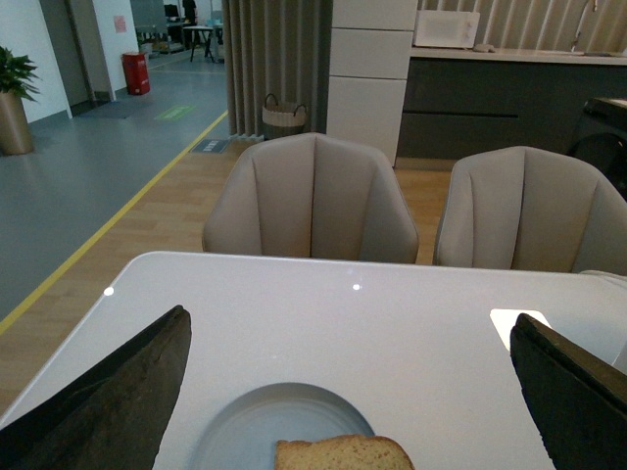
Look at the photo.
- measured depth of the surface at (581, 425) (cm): 7.6
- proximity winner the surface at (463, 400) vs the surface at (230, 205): surface at (463, 400)
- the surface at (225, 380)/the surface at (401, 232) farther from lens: surface at (401, 232)
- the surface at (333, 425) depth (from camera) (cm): 44.4
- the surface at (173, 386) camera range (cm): 9.0
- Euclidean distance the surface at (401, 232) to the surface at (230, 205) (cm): 38.3
